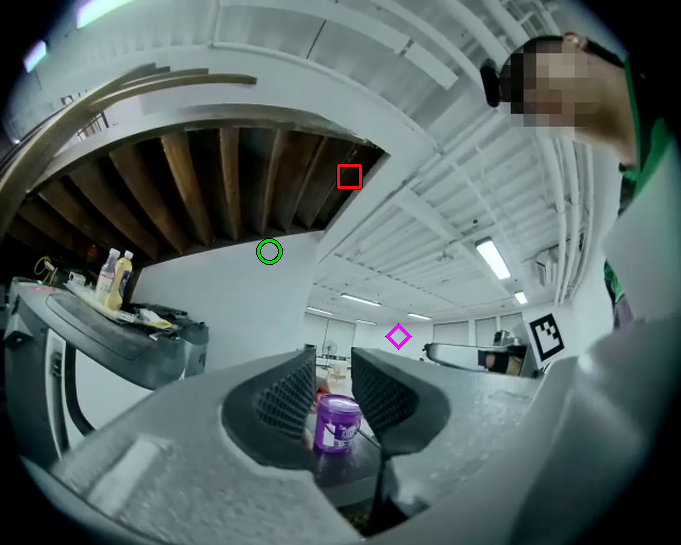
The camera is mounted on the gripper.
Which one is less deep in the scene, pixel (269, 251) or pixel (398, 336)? Pixel (269, 251)
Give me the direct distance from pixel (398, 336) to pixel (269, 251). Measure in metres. 6.69 metres
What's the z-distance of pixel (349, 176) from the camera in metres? 1.34 metres
